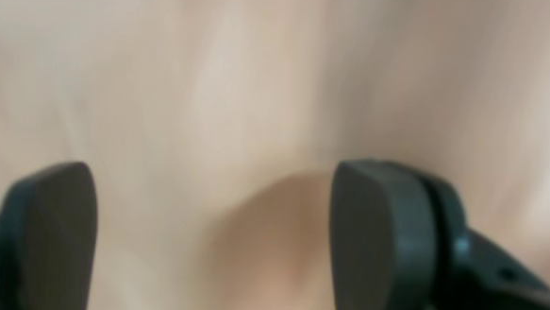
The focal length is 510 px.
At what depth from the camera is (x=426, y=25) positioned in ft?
0.47

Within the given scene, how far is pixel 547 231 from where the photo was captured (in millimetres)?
144

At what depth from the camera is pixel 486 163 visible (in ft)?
0.48

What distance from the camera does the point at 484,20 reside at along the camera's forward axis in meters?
0.14

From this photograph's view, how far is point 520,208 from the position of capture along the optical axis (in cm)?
14.6

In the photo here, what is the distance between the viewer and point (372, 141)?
0.500 ft

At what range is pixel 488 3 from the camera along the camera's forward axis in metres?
0.14

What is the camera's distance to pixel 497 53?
0.14m
